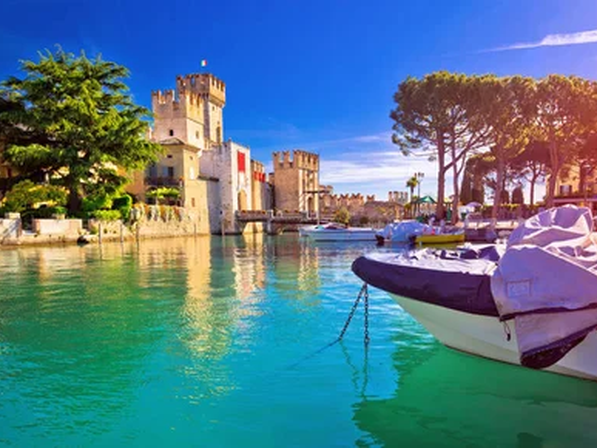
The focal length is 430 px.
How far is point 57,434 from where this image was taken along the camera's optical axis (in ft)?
14.0

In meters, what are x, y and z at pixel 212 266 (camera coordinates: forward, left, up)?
(18.37, 3.51, -1.77)

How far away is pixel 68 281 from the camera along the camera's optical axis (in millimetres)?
13909

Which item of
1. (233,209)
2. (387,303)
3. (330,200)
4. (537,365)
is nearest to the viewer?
(537,365)

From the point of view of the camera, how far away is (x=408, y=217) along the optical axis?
62.1 m

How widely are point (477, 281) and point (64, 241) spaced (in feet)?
112

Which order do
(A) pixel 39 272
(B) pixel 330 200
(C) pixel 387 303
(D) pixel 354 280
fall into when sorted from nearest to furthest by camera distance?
(C) pixel 387 303, (D) pixel 354 280, (A) pixel 39 272, (B) pixel 330 200

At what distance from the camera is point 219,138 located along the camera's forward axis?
65334 millimetres

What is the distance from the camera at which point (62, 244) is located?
3174 cm

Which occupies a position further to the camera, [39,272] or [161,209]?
[161,209]

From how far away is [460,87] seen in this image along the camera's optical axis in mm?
31574

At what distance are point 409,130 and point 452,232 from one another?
11.1 metres

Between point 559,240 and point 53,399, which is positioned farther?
point 53,399

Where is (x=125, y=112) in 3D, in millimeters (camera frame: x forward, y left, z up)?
(38321, 14479, 9491)

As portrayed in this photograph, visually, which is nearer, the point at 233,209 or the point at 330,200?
the point at 233,209

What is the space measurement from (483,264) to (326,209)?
68.9m

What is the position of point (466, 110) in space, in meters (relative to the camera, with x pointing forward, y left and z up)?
(32.19, -13.06, 8.78)

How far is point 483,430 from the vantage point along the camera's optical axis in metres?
3.96

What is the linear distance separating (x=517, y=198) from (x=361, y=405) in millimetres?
63151

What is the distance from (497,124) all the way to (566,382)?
3106 cm

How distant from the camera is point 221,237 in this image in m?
49.4

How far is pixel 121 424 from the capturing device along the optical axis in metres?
4.41

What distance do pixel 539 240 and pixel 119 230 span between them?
37.6 metres
